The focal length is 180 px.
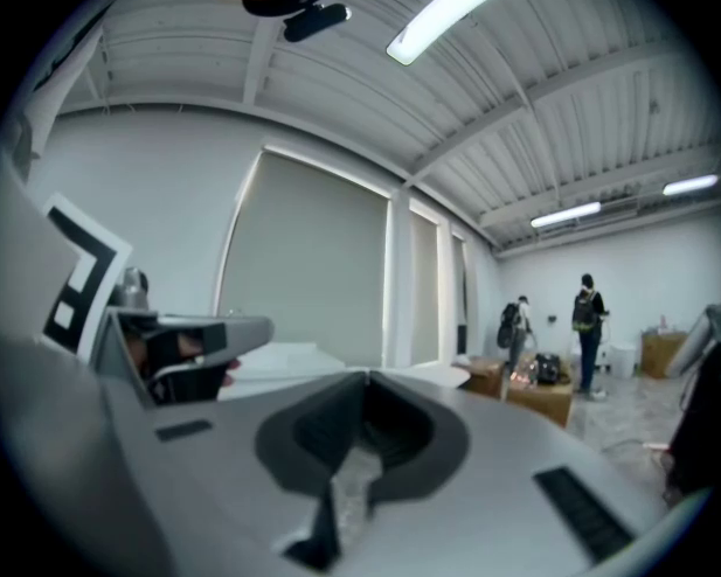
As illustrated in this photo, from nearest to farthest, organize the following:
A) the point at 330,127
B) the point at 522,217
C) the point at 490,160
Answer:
the point at 330,127, the point at 490,160, the point at 522,217

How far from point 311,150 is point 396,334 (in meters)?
2.043

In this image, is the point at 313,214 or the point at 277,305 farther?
the point at 313,214

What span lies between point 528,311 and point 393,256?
263.7 centimetres

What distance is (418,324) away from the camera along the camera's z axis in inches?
84.01

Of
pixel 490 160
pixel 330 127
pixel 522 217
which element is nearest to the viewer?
pixel 330 127

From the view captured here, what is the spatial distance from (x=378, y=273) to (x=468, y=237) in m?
2.192

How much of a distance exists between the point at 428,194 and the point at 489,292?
224.2cm

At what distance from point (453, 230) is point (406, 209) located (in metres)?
1.233

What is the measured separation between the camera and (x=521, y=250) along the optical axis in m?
2.834

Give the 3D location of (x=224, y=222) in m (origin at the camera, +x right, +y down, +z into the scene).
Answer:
(-0.974, -0.470, 1.043)

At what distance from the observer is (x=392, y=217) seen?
2.016m

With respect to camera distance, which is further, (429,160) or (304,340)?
(429,160)

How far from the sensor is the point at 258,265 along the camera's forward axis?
1.304 m

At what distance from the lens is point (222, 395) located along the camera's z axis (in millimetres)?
581

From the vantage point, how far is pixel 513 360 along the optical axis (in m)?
2.202

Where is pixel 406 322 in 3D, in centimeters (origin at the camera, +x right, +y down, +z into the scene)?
(48.6, 37.0, 182.1)

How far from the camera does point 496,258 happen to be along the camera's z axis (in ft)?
11.164

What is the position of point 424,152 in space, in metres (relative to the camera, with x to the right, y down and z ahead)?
(0.730, -1.571, 1.649)

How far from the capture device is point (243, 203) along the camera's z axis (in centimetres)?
126.2

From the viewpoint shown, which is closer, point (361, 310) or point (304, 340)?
point (304, 340)

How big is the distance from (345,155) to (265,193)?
91.9 cm

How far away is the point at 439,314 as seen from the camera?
2377 mm
